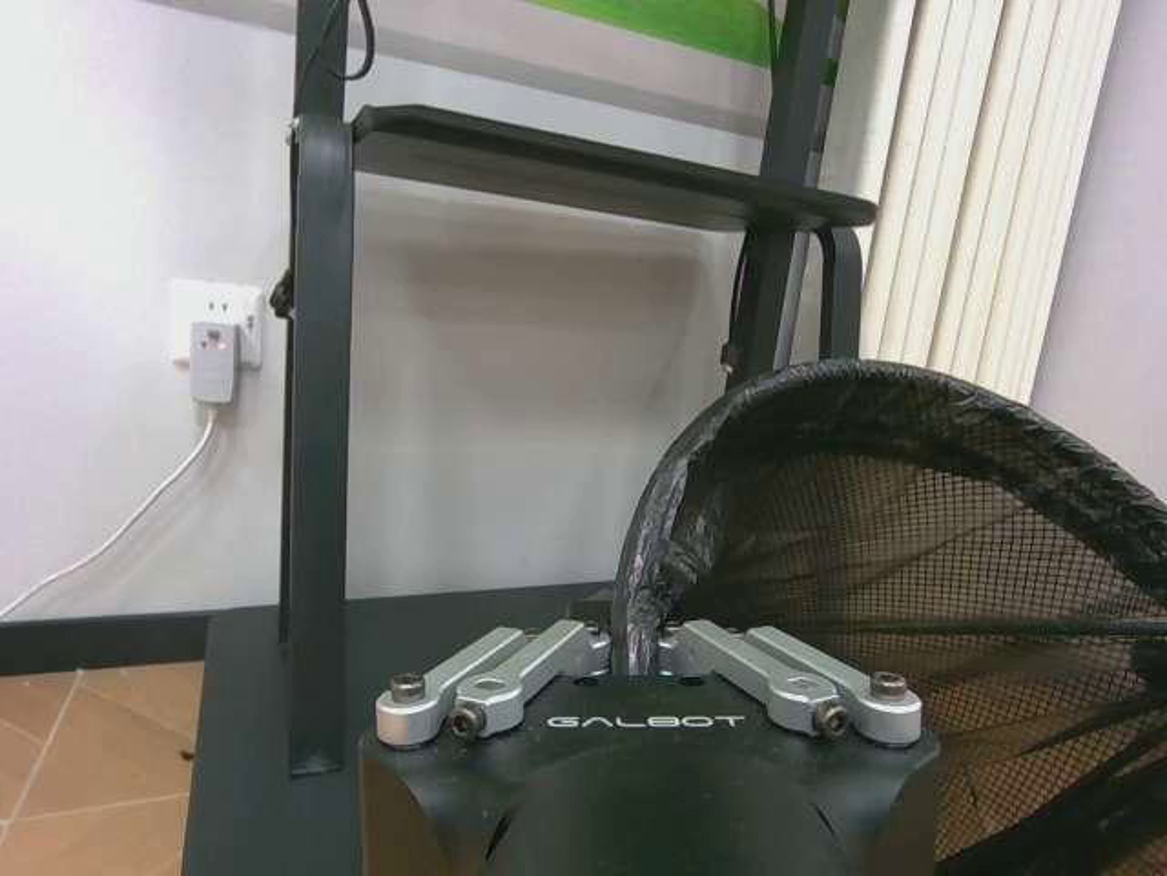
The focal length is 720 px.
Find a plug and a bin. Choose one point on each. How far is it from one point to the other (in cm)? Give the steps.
Plug: pixel (216, 347), depth ≈ 72.8 cm
Bin: pixel (874, 548), depth ≈ 27.6 cm
Gap across the image ≈ 50.9 cm
Depth gap = 72.8 - 27.6 = 45.2 cm
Straight-line distance = √(gap across the image² + depth gap²) = √(50.9² + 45.2²) = 68.1 cm
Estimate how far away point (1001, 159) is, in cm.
89.9
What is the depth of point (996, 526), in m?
0.273
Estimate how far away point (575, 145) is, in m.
0.544
